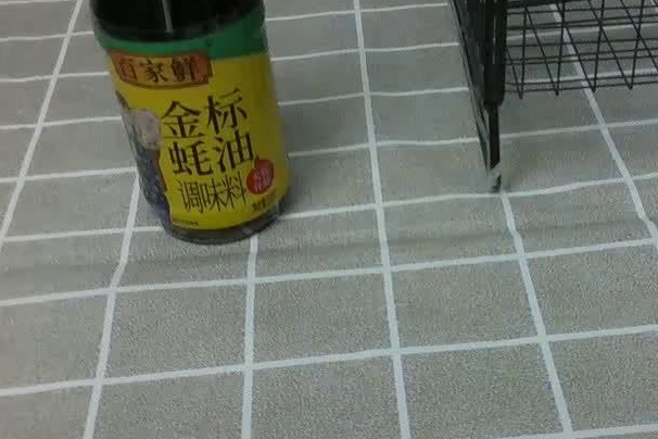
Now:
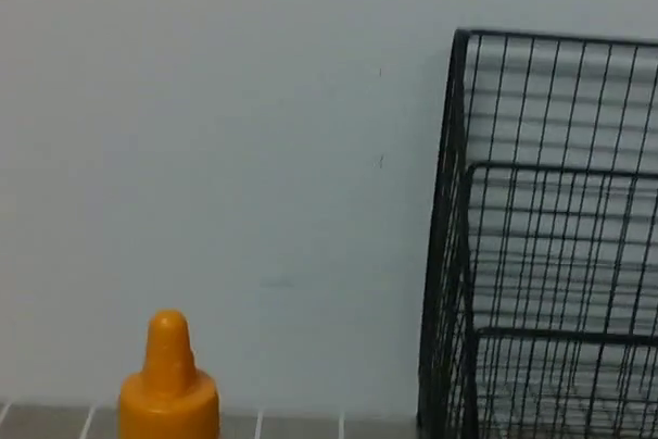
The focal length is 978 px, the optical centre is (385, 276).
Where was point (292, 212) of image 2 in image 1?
out of view
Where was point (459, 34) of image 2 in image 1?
out of view
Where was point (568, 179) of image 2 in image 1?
out of view
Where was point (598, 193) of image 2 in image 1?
out of view
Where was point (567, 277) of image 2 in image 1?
out of view
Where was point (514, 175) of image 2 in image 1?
out of view
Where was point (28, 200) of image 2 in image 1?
out of view
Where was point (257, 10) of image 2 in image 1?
out of view
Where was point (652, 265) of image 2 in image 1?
out of view
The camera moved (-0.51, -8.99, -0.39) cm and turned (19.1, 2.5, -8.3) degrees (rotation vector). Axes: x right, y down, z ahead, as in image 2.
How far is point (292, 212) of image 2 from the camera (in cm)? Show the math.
Same point in image 1: out of view, so can't triangulate
Depth ~ 54.1 cm
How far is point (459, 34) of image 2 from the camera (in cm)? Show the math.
Same point in image 1: out of view, so can't triangulate
Depth ~ 49.0 cm
